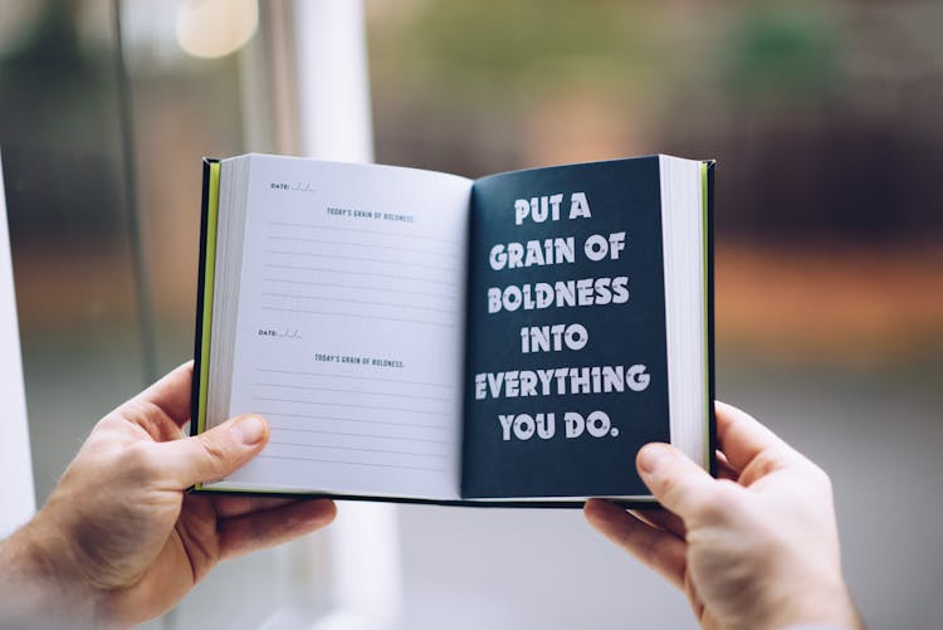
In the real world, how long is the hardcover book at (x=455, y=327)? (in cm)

21.5 cm.

